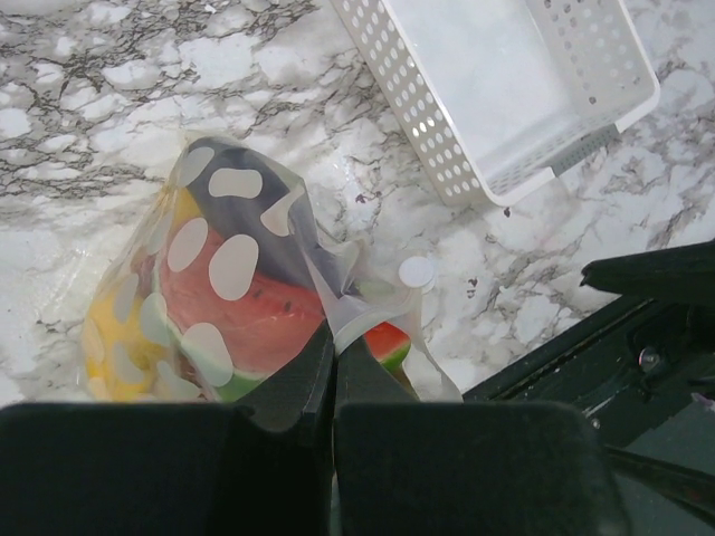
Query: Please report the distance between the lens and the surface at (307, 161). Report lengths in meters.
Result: Its depth is about 0.377 m.
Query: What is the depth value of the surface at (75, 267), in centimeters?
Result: 32.5 cm, roughly.
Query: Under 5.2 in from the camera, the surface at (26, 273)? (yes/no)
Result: no
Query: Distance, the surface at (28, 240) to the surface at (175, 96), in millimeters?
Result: Roughly 154 mm in a straight line.
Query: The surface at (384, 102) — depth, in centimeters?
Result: Maybe 39.7 cm.
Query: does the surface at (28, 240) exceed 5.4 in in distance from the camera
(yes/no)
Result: yes
